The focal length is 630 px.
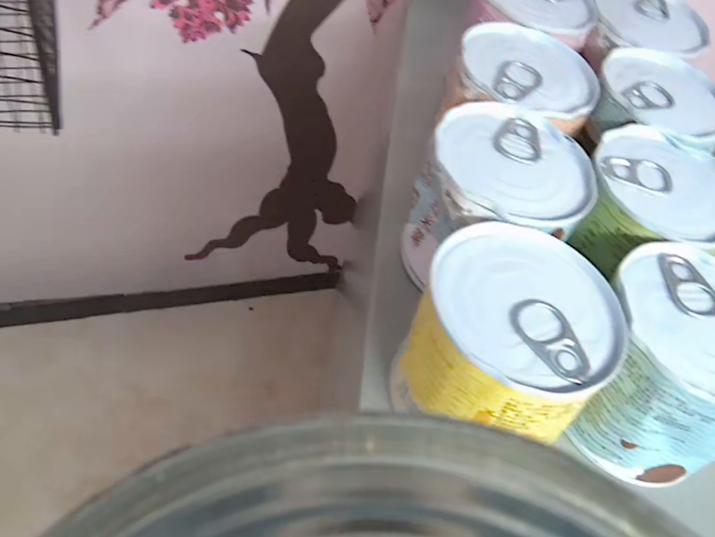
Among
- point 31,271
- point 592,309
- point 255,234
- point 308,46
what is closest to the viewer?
point 592,309

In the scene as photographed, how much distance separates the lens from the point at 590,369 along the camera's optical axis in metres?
0.215

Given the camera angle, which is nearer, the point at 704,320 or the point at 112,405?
the point at 704,320

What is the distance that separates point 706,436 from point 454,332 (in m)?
0.108

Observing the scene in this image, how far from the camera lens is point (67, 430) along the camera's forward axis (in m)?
0.582

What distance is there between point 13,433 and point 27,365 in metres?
0.070

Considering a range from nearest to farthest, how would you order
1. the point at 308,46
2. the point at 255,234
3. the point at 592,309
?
the point at 592,309 → the point at 308,46 → the point at 255,234

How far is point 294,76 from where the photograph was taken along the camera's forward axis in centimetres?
61.2

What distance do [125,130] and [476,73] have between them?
380 millimetres

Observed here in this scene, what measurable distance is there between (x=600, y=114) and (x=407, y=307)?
15.0cm

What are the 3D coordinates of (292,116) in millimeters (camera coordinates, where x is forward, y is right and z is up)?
(639, -64, 138)

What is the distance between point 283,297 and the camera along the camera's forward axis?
0.732 meters

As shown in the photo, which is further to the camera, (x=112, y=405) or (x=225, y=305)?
(x=225, y=305)

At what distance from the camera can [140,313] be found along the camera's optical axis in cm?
68.2

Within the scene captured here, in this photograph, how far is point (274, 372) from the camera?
0.666m

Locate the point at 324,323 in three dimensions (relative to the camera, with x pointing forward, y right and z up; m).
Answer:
(0.721, -0.038, -0.062)

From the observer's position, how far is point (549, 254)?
0.247 m

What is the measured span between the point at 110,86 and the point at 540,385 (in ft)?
1.575

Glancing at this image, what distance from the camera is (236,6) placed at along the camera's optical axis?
546 mm

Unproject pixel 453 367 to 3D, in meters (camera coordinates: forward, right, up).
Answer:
(0.214, 0.034, -0.033)

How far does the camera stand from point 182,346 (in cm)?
66.4

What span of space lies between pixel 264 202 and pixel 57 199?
208mm
